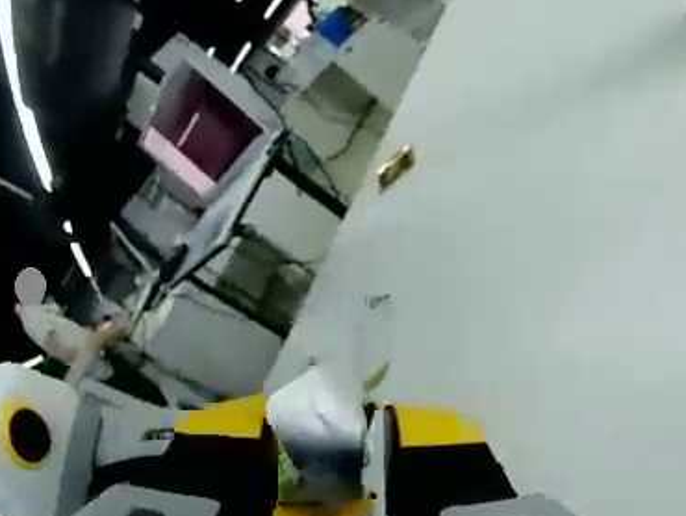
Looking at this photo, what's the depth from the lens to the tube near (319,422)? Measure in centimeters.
Approx. 8.6 centimeters.

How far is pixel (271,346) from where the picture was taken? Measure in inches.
Approx. 69.2 inches.

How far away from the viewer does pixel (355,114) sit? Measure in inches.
Approx. 143.1 inches.

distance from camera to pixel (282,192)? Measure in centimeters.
Approx. 198.1 centimeters.

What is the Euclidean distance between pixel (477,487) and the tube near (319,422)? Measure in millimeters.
Approx. 39 millimeters.

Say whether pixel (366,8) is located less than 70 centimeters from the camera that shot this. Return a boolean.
False

